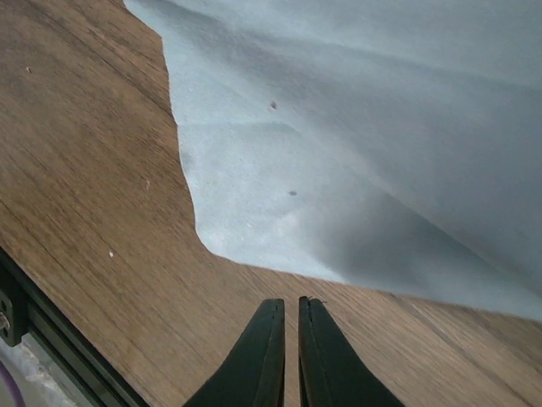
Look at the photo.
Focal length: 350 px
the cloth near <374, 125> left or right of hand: right
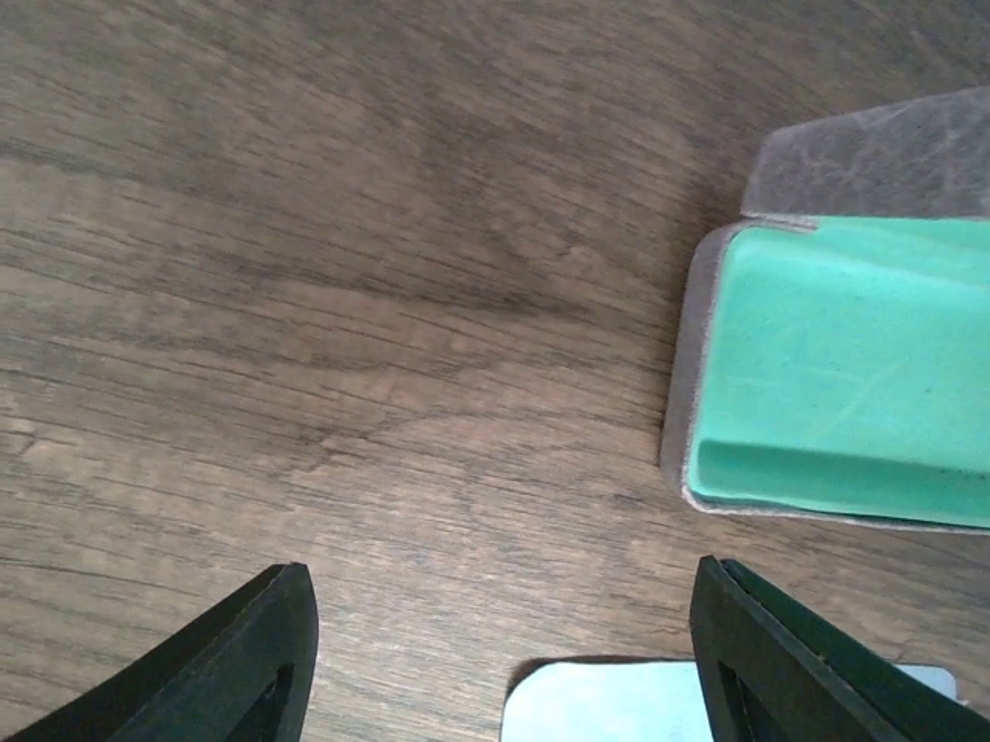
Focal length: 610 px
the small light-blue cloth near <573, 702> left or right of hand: right
